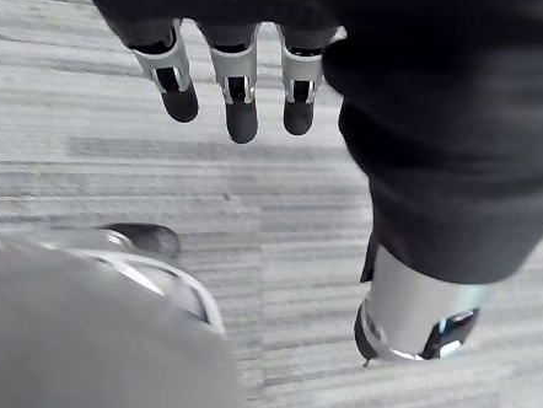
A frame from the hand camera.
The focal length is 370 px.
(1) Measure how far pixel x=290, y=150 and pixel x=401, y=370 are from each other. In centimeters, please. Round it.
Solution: 40 cm
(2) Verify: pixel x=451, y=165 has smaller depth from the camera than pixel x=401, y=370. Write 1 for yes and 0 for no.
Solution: 1
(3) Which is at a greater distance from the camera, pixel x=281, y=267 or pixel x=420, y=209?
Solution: Pixel x=281, y=267
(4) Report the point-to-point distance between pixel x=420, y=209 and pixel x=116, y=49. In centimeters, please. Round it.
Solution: 55 cm
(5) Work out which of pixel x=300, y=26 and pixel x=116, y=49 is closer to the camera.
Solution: Pixel x=300, y=26
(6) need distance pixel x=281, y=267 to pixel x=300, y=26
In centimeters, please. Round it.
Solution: 49 cm
